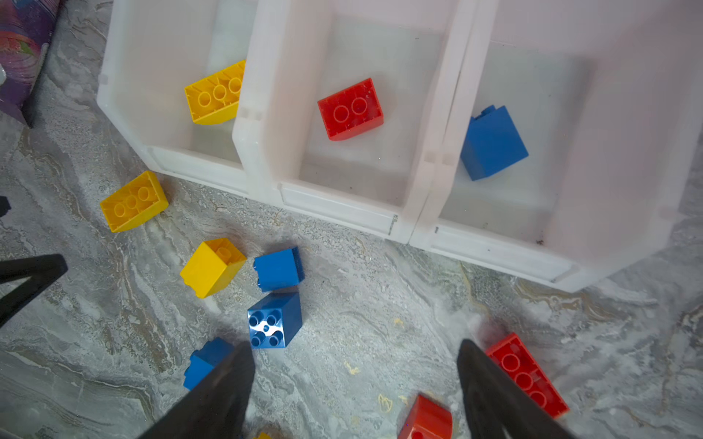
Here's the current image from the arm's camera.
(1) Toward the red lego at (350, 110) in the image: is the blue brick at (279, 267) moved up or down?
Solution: up
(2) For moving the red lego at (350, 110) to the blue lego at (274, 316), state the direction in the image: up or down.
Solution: down
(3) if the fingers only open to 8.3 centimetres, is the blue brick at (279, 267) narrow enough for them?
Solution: yes
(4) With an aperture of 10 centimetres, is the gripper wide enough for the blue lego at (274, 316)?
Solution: yes
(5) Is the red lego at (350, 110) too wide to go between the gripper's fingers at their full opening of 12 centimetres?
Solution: no
